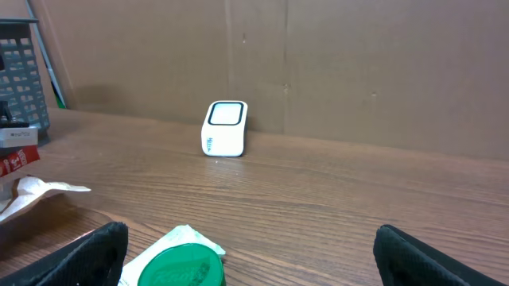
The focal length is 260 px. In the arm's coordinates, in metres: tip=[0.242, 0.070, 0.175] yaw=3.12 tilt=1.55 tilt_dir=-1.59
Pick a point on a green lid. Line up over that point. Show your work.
Green lid: pixel (181, 266)
Going straight down, the gripper lands: below the picture
Gap right in the picture: about -0.060 m
Gap up in the picture: about 0.075 m
Picture right, in the arm's axes = (cos(yaw), sin(yaw)) = (cos(3.12), sin(3.12)) = (-1.000, 0.022)
Picture up, in the arm's axes = (-sin(yaw), cos(yaw)) = (-0.022, -1.000)
Move = gap right * picture right + gap up * picture up = -0.060 * (-1.000, 0.022) + 0.075 * (-0.022, -1.000) = (0.058, -0.076) m
Target = tip + move = (0.242, 0.070) + (0.058, -0.076) = (0.300, -0.006) m
Distance to move = sqrt(0.058^2 + (-0.076)^2) = 0.096 m
Lined up already (within 0.02 m)? 0.096 >= 0.02, so no
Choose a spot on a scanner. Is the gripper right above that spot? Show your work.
Scanner: pixel (225, 128)
Going straight down, the gripper lands: below the picture
Gap right in the picture: about -0.060 m
Gap up in the picture: about 0.424 m
Picture right, in the arm's axes = (cos(yaw), sin(yaw)) = (cos(3.12), sin(3.12)) = (-1.000, 0.022)
Picture up, in the arm's axes = (-sin(yaw), cos(yaw)) = (-0.022, -1.000)
Move = gap right * picture right + gap up * picture up = -0.060 * (-1.000, 0.022) + 0.424 * (-0.022, -1.000) = (0.051, -0.425) m
Target = tip + move = (0.242, 0.070) + (0.051, -0.425) = (0.293, -0.355) m
Distance to move = sqrt(0.051^2 + (-0.425)^2) = 0.428 m
Lined up (within 0.02 m)? 0.428 >= 0.02, so no
